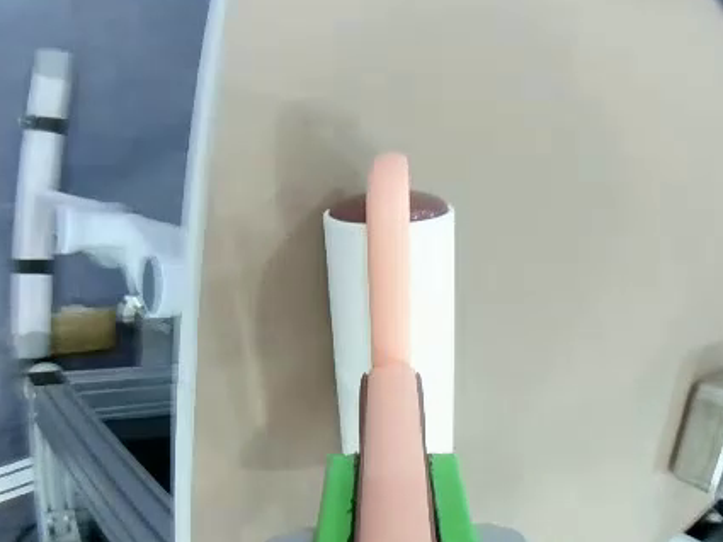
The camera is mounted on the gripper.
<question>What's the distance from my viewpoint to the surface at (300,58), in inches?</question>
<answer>8.3</answer>
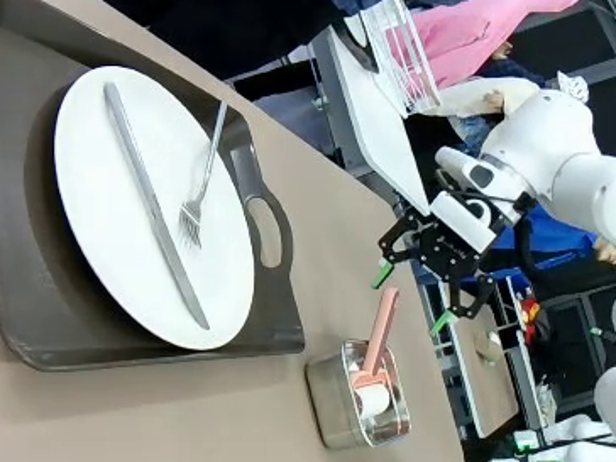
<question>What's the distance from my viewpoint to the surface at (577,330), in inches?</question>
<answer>183.8</answer>
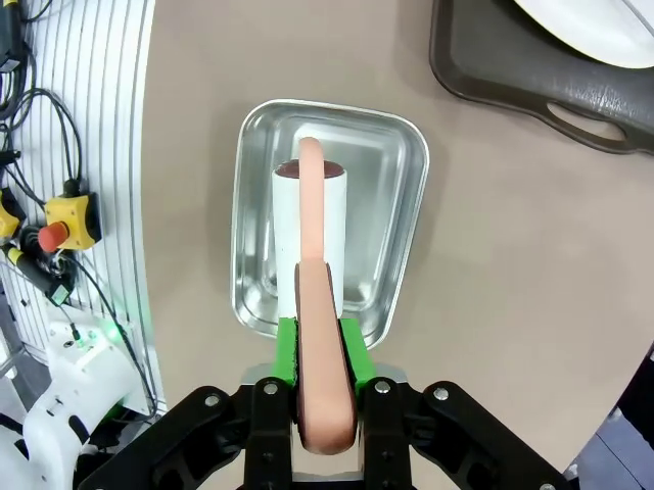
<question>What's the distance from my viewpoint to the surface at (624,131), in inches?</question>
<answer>9.2</answer>
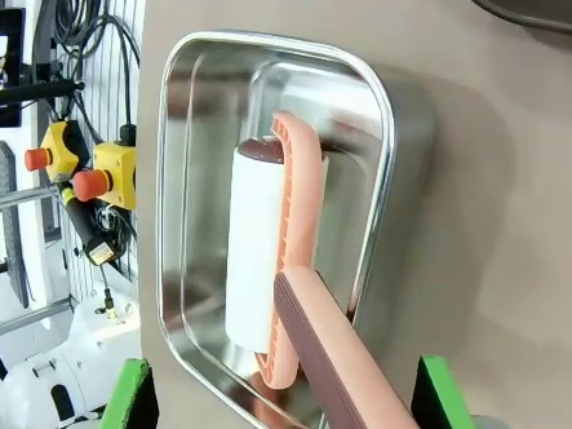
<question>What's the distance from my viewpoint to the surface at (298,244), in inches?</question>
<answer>7.5</answer>
